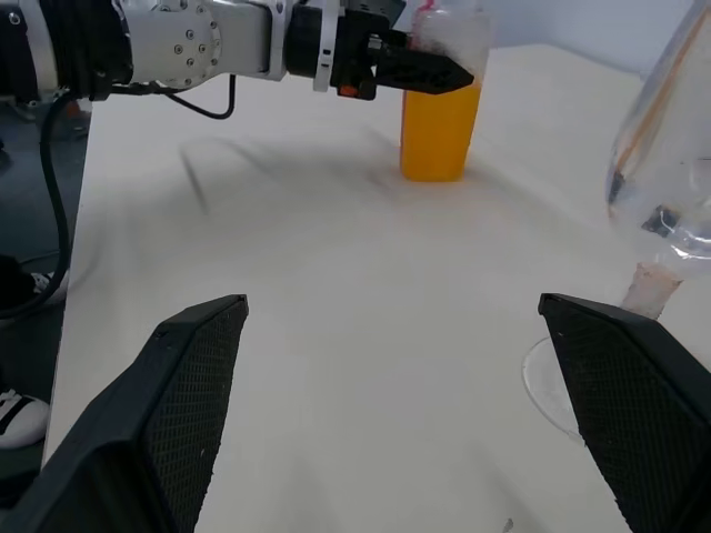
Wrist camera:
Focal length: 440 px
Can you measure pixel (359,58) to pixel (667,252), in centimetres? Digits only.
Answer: 23.1
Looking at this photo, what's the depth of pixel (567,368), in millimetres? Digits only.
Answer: 93
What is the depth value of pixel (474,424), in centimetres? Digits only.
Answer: 19.7
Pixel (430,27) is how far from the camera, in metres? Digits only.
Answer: 0.290
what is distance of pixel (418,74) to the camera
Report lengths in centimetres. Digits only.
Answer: 30.1
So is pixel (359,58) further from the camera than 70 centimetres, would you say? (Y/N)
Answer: N.
